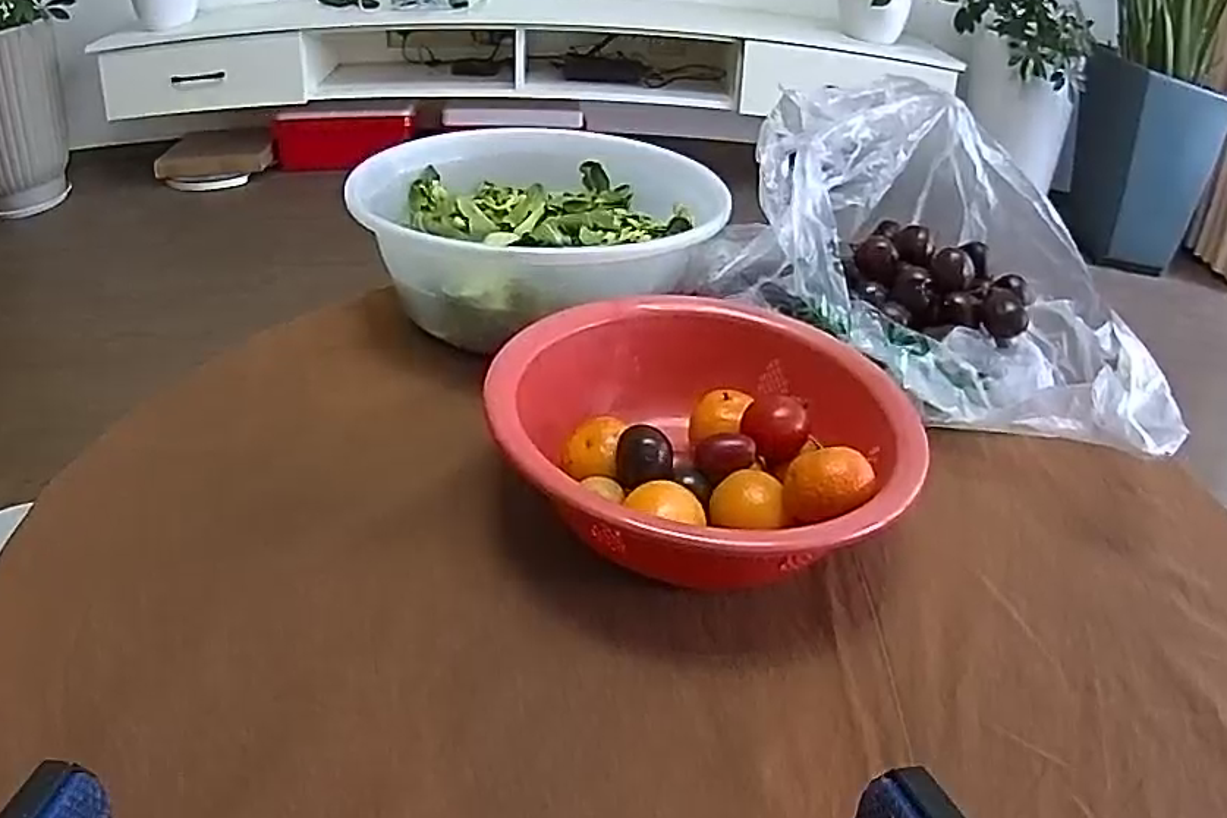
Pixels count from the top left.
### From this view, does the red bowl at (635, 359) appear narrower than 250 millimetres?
yes

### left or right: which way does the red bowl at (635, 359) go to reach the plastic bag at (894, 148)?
right

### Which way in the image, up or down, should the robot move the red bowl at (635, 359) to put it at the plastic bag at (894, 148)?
up

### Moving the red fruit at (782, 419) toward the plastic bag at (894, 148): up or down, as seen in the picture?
up

